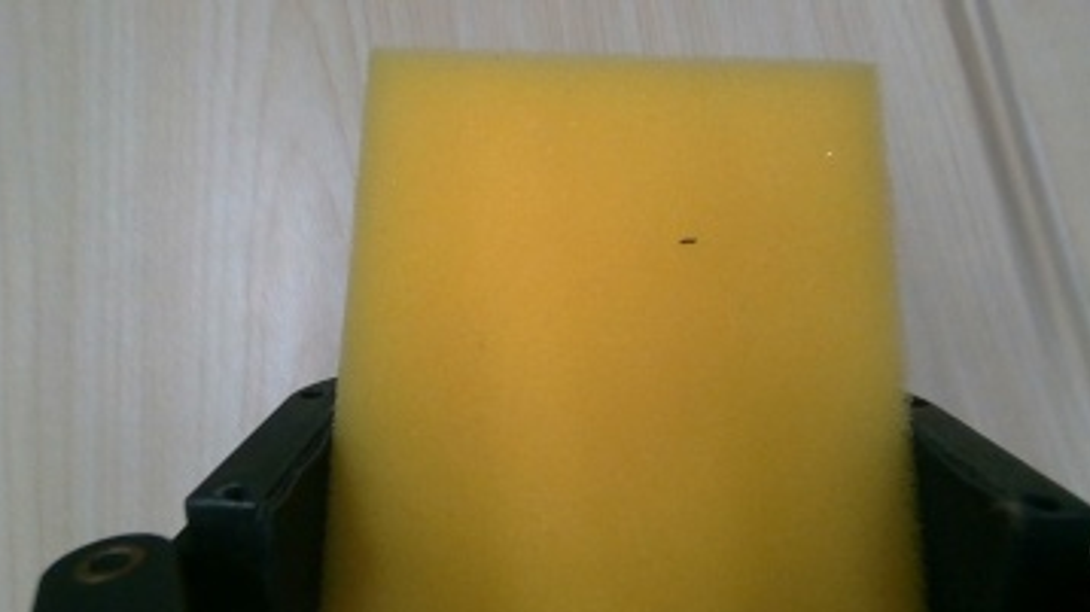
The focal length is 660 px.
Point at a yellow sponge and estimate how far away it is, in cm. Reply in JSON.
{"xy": [622, 561], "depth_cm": 7.4}
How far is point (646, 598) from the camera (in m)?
0.073
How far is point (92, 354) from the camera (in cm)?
13.8
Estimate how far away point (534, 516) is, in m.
0.075
